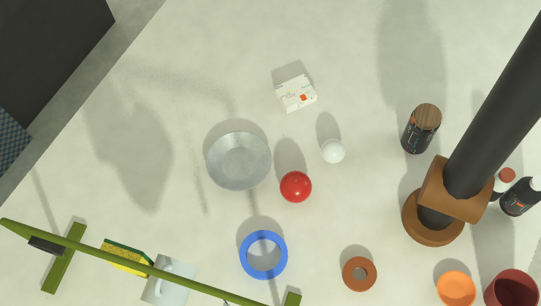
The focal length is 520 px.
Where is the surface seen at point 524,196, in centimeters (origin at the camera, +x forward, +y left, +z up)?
(106.9, -52.0, -8.8)

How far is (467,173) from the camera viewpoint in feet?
2.872

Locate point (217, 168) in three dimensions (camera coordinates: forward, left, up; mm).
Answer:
(1220, 122, -36)

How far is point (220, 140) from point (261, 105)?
14.1 centimetres

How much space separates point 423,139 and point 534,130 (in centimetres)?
30.5

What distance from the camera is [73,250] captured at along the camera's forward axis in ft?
3.767

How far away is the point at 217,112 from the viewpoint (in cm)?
129.2

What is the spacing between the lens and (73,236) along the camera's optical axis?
3.804 ft

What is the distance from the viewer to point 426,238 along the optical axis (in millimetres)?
1108

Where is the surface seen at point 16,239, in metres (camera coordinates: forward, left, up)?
(1.174, 0.570, -0.193)

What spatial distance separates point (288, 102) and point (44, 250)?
2.052 feet

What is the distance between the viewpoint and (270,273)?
3.607 ft

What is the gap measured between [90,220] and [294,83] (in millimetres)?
575

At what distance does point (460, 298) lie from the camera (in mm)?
1085

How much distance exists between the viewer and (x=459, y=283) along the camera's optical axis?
43.19 inches

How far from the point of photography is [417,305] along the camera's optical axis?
3.562ft

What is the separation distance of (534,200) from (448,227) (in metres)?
0.178
